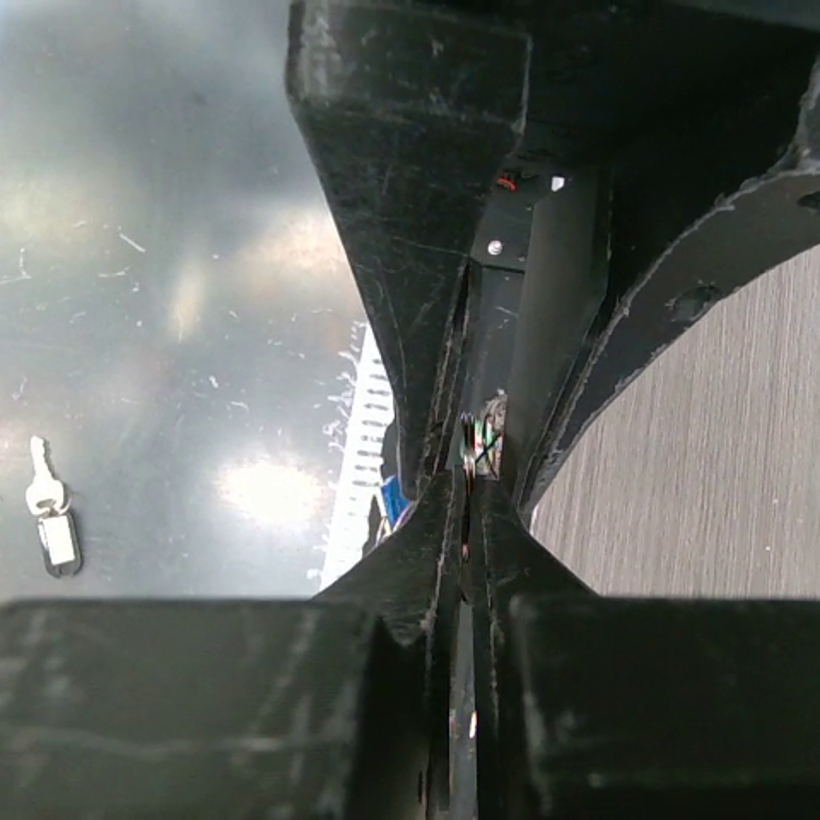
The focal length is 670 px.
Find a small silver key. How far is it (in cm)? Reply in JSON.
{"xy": [57, 528], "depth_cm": 45.1}
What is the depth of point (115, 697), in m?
0.031
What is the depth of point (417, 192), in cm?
7.7
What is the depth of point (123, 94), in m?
0.500
